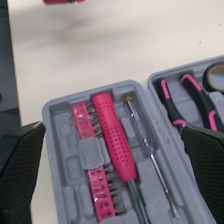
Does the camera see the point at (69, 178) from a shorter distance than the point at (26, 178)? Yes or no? No.
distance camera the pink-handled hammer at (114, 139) 0.208 meters.
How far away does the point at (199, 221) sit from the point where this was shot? 0.172 meters.
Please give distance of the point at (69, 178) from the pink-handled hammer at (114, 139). 0.060 meters.
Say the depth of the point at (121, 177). 0.195 meters.
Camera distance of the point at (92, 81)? 0.268 meters.
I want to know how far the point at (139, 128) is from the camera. 0.220 meters.
